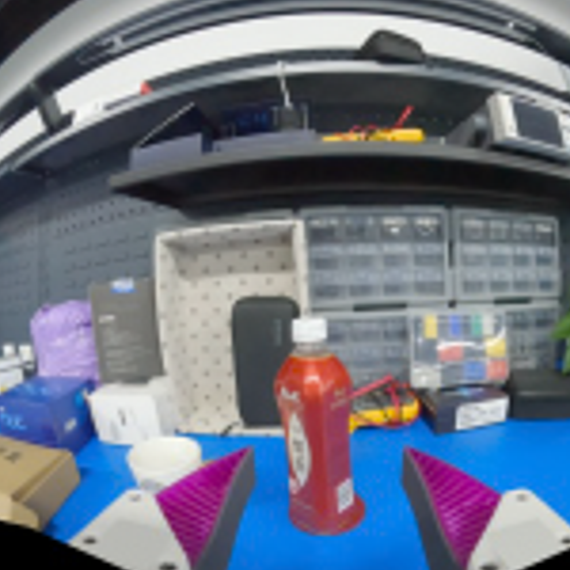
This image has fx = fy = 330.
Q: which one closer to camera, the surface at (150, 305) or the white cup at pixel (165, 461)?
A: The white cup at pixel (165, 461).
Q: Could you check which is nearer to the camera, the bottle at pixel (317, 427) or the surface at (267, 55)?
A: The bottle at pixel (317, 427).
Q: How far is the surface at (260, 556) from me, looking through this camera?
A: 243 mm.
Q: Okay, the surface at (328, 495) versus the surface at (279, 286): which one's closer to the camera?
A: The surface at (328, 495).
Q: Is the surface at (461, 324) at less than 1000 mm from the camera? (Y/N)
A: Y.
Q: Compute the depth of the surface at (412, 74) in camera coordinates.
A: 520 mm.
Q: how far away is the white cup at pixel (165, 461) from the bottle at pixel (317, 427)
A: 225 mm.
